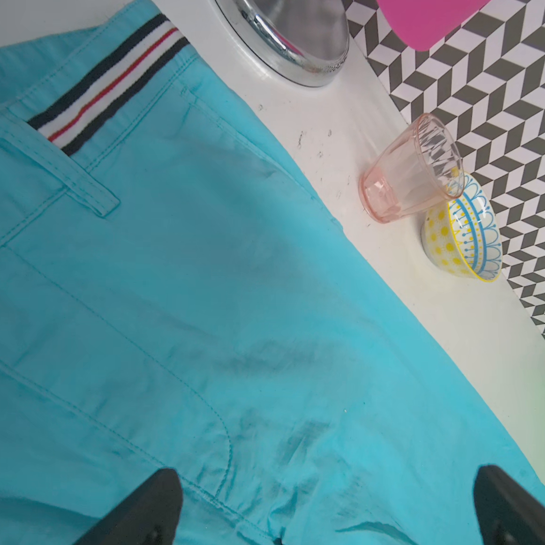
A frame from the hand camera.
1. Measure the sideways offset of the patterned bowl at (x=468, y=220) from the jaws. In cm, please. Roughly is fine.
right by 23
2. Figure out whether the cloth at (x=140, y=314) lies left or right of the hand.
left
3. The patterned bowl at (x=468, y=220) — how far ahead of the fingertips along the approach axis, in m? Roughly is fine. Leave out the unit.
0.37
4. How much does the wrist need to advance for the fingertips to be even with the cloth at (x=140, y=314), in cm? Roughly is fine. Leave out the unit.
9
